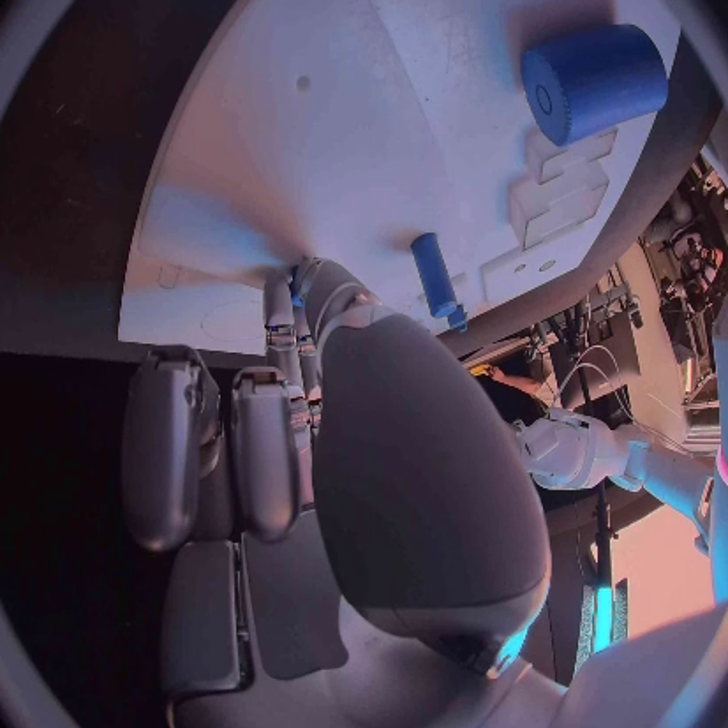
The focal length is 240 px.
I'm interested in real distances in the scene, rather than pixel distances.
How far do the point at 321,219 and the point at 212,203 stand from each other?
0.05m

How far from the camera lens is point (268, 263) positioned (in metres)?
0.13

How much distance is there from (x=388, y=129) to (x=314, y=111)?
0.100 ft

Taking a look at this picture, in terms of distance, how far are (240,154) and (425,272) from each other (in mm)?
99

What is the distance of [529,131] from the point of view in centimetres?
8.1

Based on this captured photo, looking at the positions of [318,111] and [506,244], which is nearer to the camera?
[318,111]

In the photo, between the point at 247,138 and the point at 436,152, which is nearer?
the point at 247,138

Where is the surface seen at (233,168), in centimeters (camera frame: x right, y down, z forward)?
(-5.0, -6.0, 7.1)

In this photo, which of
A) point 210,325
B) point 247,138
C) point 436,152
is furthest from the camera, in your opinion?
point 210,325

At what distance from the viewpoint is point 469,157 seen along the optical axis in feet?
0.31

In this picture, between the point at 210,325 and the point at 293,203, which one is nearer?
the point at 293,203

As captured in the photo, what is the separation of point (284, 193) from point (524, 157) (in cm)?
13.0

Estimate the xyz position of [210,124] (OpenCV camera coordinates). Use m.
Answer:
(-0.051, -0.064, 0.053)

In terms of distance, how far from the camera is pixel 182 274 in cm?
11.2

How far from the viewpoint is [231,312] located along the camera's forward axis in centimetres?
16.3

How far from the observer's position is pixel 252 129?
62 mm

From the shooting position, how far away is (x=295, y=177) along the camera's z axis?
8.7 centimetres

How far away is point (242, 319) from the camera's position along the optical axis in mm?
176

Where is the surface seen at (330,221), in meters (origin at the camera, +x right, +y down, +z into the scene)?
(-0.017, -0.060, 0.115)

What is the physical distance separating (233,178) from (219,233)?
0.091 feet

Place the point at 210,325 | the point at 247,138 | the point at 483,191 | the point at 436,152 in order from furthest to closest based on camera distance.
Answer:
1. the point at 210,325
2. the point at 483,191
3. the point at 436,152
4. the point at 247,138

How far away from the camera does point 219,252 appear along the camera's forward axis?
0.10 meters

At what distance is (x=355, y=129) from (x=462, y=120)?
0.05 meters
